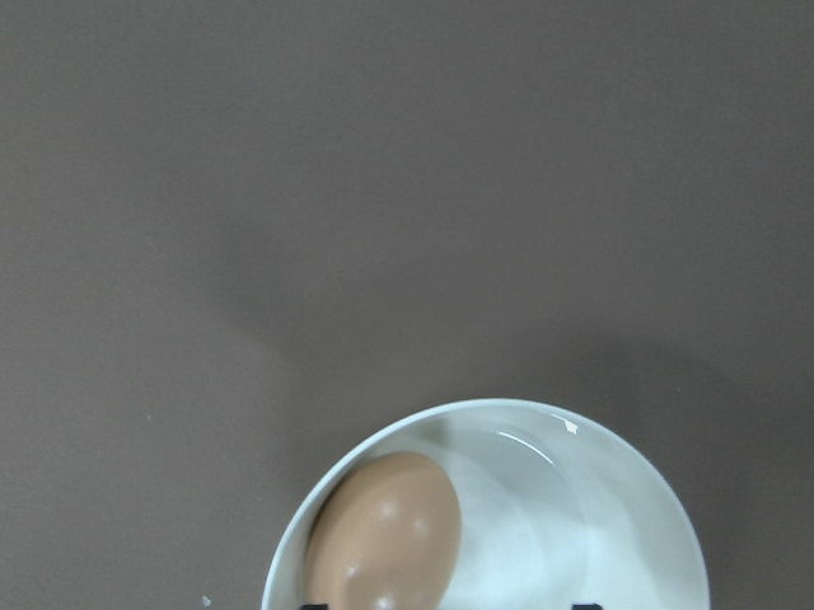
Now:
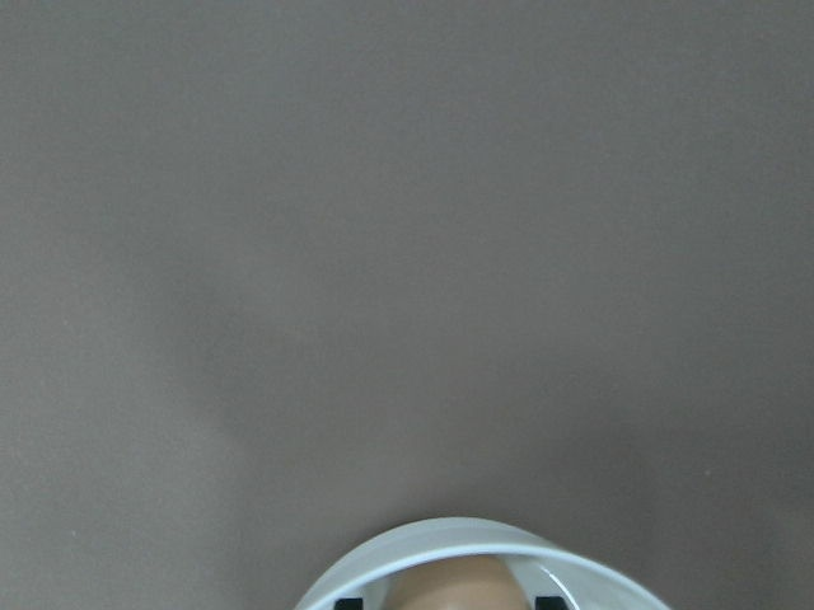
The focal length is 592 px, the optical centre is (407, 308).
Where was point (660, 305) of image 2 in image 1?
[639, 247]
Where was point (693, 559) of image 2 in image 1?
[666, 464]
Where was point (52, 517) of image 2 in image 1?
[133, 403]
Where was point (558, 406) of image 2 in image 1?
[553, 328]
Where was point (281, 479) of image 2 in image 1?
[322, 379]
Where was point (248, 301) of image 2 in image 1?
[299, 231]
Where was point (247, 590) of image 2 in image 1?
[290, 471]
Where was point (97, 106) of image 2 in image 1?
[184, 70]
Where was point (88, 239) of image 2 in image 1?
[172, 176]
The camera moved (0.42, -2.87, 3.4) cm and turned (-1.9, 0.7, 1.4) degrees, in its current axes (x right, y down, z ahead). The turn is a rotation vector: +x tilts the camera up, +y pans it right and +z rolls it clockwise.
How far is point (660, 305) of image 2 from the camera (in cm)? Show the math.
In image 1: (639, 247)
Lens distortion: small
Corrected for the turn = (639, 247) rotated by (1.9, -0.7, -1.4) degrees = (630, 222)
Parallax in y = 222 - 305 = -83 px
Pixels from centre = 222 - 308 = -86 px
Depth = (focal length * move down - pixels from centre * move ahead) / parallax = (592 * (-2.87) - (-86) * 3.4) / (-83) = (-1699.04 - (-292.4)) / (-83) = -1406.64 / (-83) = 16.9 cm
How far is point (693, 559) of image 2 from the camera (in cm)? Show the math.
In image 1: (666, 464)
Lens distortion: small
Corrected for the turn = (666, 464) rotated by (1.9, -0.7, -1.4) degrees = (659, 436)
Parallax in y = 436 - 559 = -123 px
Pixels from centre = 436 - 308 = 128 px
Depth = (focal length * move down - pixels from centre * move ahead) / parallax = (592 * (-2.87) - 128 * 3.4) / (-123) = (-1699.04 - 435.2) / (-123) = -2134.24 / (-123) = 17.4 cm
